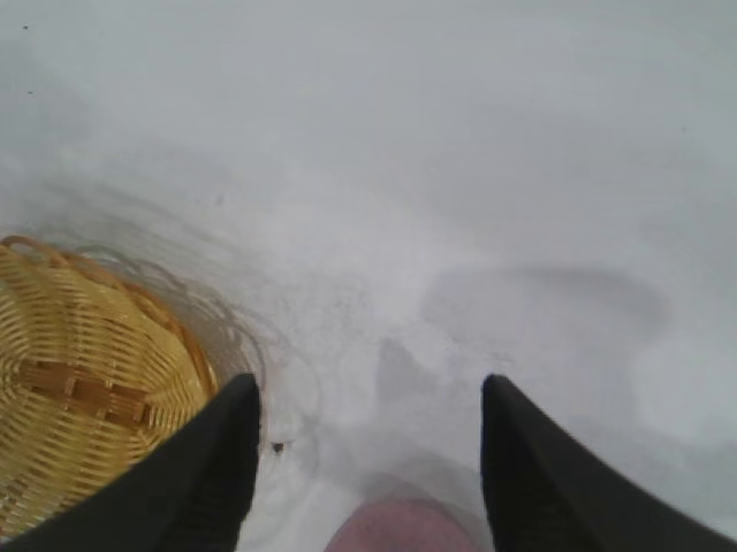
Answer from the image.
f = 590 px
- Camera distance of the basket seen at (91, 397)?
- It's about 0.261 m away.
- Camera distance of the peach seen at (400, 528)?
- It's about 0.213 m away.
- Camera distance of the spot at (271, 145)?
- It's about 0.264 m away.
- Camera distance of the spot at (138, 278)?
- It's about 0.270 m away.
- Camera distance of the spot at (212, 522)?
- It's about 0.090 m away.
